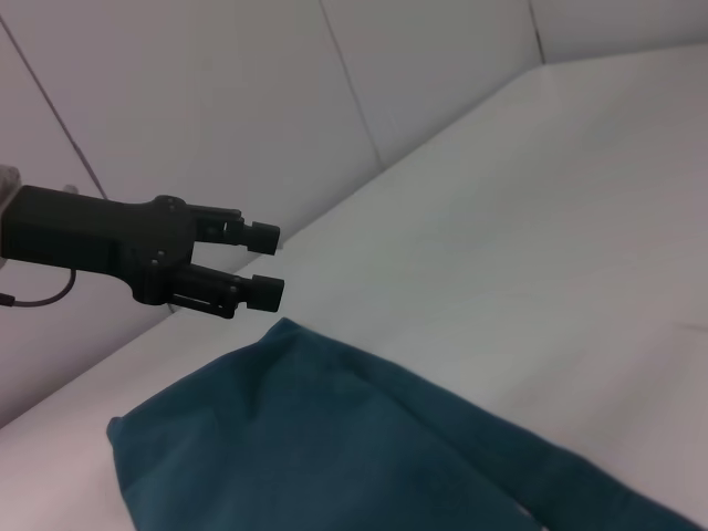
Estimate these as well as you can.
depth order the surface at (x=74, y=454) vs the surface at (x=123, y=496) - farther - the surface at (x=74, y=454)
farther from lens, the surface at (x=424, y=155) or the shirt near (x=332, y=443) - the surface at (x=424, y=155)
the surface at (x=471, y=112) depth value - 43.9 in
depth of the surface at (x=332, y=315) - 26.6 in
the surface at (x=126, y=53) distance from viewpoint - 30.3 in
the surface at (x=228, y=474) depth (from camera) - 19.8 in
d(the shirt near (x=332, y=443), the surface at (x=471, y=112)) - 30.0 in
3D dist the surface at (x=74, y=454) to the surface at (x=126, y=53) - 17.3 in
